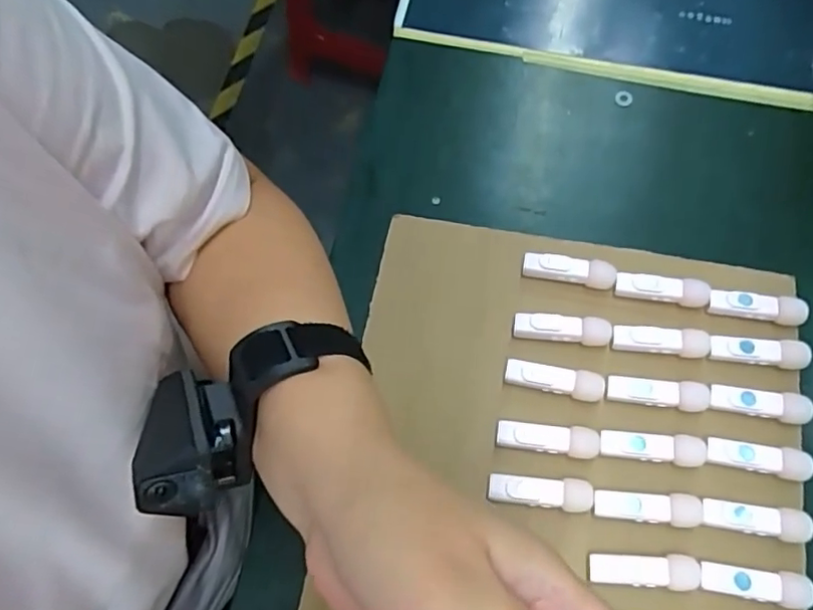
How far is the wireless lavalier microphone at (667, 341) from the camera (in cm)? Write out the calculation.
Edges: (612, 338), (710, 345)
Real span parallel to the image plane ≈ 6.7 cm
Span in pixels = √((710 - 612)² + (345 - 338)²) = 98 px
Focal length ≈ 590 px
Distance from the camera = focal length · real span / span in pixels = 590 · 6.7 / 98 = 40.3 cm
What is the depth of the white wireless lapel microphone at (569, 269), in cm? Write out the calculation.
Edges: (522, 264), (617, 277)
Real span parallel to the image plane ≈ 6.8 cm
Span in pixels = √((617 - 522)² + (277 - 264)²) = 96 px
Distance from the camera = focal length · real span / span in pixels = 590 · 6.8 / 96 = 41.8 cm
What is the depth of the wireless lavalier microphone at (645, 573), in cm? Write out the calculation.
Edges: (589, 572), (701, 573)
Real span parallel to the image plane ≈ 6.6 cm
Span in pixels = √((701 - 589)² + (573 - 572)²) = 112 px
Distance from the camera = focal length · real span / span in pixels = 590 · 6.6 / 112 = 34.8 cm
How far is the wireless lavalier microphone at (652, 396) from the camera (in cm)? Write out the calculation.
Edges: (606, 390), (710, 399)
Real span parallel to the image plane ≈ 6.8 cm
Span in pixels = √((710 - 606)² + (399 - 390)²) = 104 px
Distance from the camera = focal length · real span / span in pixels = 590 · 6.8 / 104 = 38.6 cm
